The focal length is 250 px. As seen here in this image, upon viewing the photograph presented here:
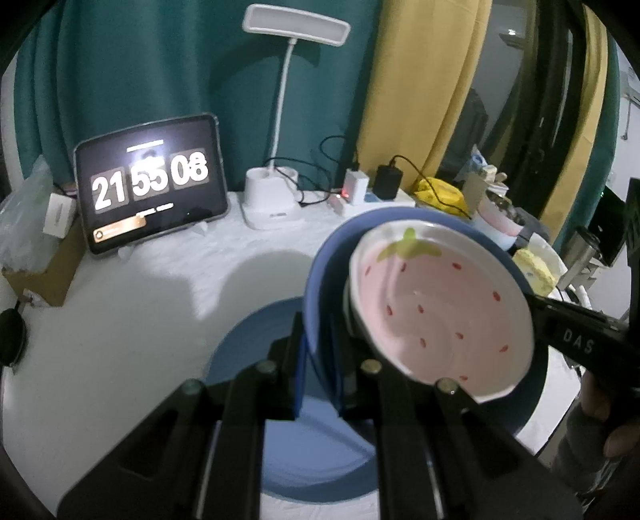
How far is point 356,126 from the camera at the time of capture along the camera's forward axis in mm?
455

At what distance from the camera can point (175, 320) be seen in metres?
0.240

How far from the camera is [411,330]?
0.522 ft

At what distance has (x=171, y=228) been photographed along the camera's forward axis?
32.9 cm

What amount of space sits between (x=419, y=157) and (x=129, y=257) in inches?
23.56

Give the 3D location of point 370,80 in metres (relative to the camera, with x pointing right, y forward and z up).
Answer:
(0.097, 0.364, 0.333)

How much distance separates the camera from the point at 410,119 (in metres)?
0.417

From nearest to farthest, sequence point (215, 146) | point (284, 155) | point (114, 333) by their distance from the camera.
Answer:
1. point (114, 333)
2. point (215, 146)
3. point (284, 155)

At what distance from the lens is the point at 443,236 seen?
0.517 feet

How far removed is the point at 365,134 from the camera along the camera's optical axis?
43.4 cm

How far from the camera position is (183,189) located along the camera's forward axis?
0.331 m

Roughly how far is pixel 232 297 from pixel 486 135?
1467 mm

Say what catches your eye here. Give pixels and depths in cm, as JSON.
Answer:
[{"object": "blue plate", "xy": [280, 440], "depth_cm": 16.6}, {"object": "blue bowl", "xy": [320, 280], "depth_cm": 12.5}, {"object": "pink strawberry dish", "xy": [440, 316], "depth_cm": 16.2}]

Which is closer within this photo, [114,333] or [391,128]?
[114,333]

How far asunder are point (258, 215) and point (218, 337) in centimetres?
22.7

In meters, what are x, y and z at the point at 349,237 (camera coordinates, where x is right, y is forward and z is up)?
(0.019, 0.151, 0.013)

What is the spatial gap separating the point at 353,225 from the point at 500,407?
0.143 m

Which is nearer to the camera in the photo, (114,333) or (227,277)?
(114,333)
